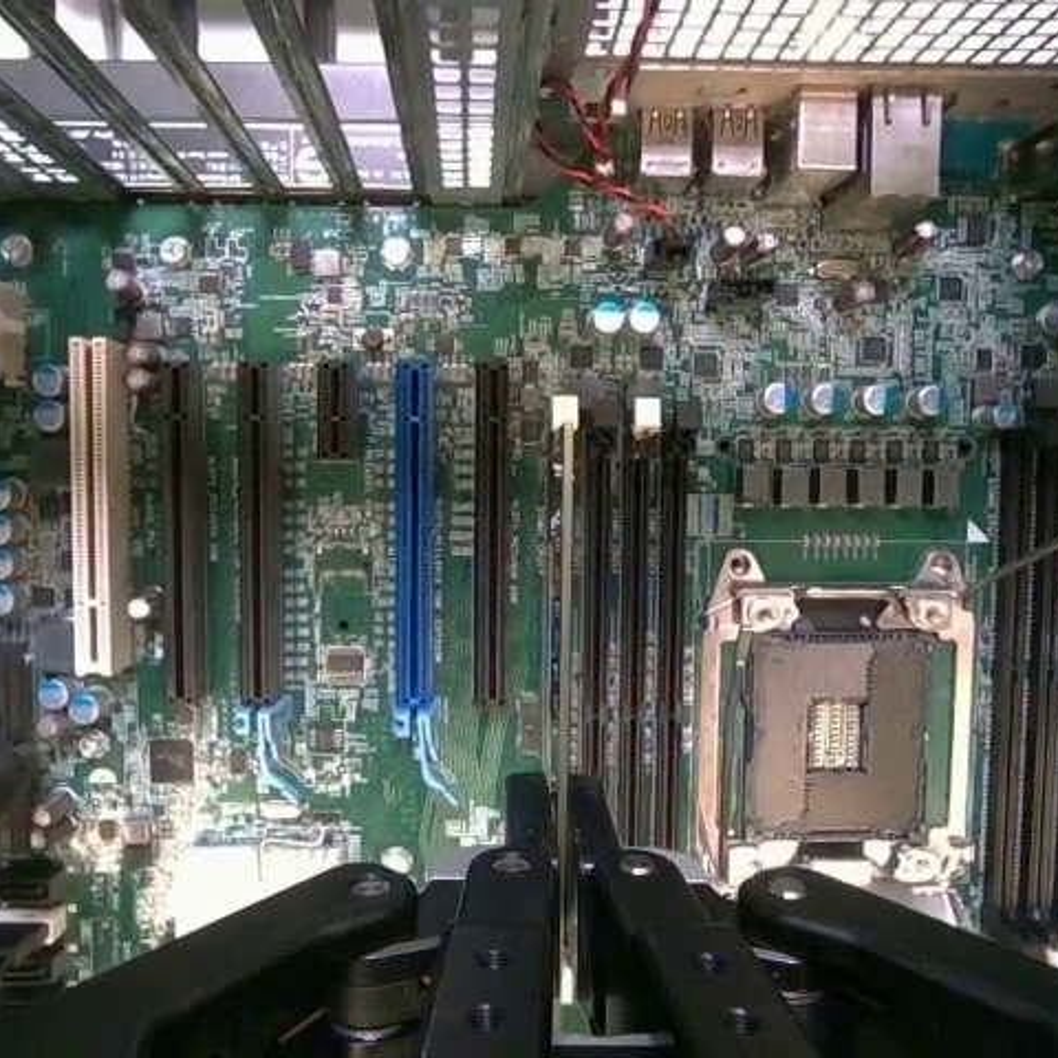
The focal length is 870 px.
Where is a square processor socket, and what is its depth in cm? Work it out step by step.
Position in the image: (838, 699)
Edges: (838, 635), (838, 838)
Span in the image = 838 - 635 = 203 px
Actual span ≈ 5.6 cm
Distance = focal length × actual span / span in the image = 870 × 5.6 / 203 = 24.0 cm
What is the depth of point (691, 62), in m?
0.191
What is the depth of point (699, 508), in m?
0.234
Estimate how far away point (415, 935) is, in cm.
10.1
